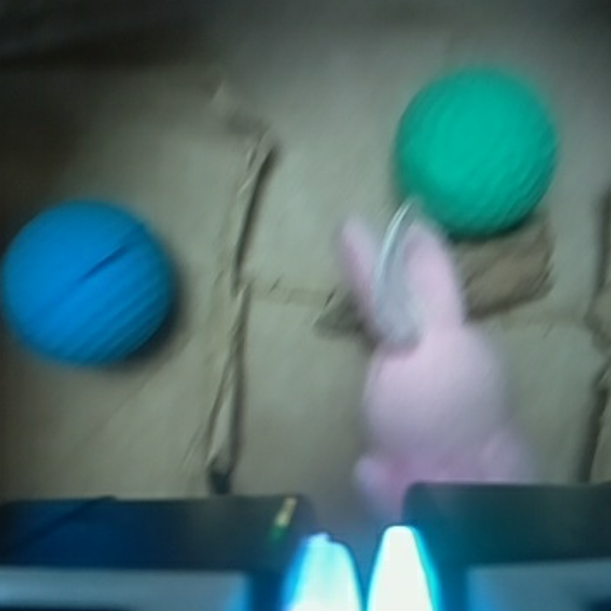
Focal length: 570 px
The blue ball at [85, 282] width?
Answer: 4.1 centimeters
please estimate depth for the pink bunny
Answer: 13.2 centimeters.
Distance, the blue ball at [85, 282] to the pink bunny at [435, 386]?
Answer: Looks like 8.5 centimeters.
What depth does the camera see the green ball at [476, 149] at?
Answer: It's roughly 12.7 centimeters from the lens.
